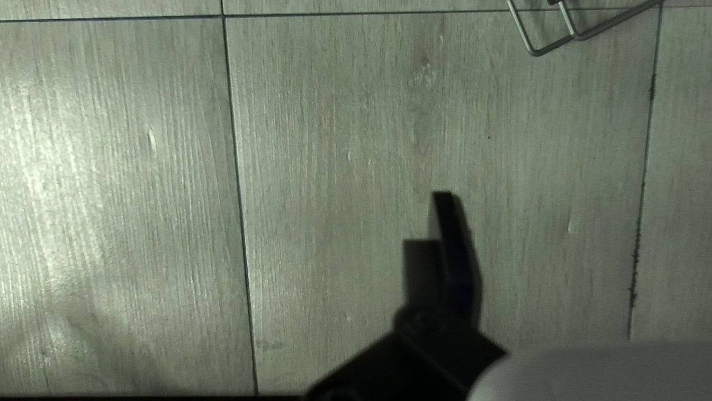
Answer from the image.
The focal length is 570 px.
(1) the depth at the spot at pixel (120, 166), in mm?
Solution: about 451 mm
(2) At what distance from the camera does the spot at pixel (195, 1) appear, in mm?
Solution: about 415 mm
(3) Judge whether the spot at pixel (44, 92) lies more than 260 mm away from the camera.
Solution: yes
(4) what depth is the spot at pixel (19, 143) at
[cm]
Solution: about 45.3 cm
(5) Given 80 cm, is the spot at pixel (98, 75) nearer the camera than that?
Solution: yes
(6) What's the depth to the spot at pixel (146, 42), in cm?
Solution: about 42.5 cm
